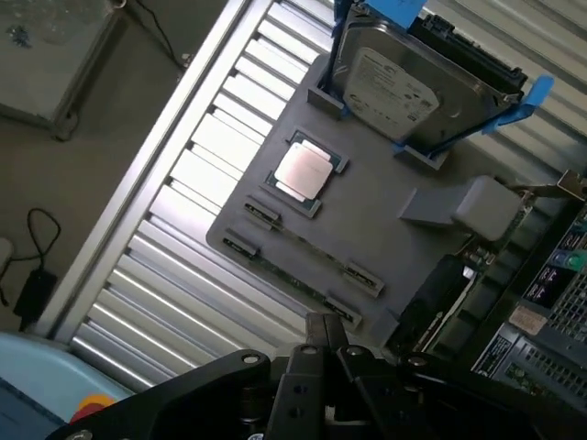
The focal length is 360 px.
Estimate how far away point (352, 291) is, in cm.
33.6
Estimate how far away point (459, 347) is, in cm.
34.3
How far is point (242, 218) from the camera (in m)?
0.336
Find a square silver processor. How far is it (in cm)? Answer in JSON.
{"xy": [304, 169], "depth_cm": 31.9}
